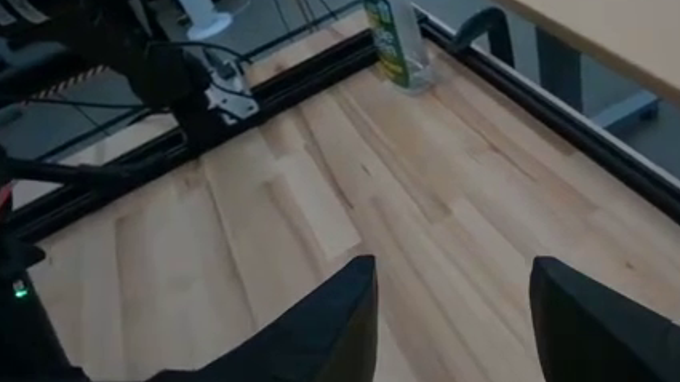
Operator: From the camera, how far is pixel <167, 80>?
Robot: 698 mm.
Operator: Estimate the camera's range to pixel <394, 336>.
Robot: 476 mm.
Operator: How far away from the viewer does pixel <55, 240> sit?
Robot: 769 mm.
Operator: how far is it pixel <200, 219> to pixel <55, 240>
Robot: 232 mm.
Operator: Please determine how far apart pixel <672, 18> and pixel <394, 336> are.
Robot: 514 mm.
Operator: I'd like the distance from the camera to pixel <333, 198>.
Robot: 632 mm.
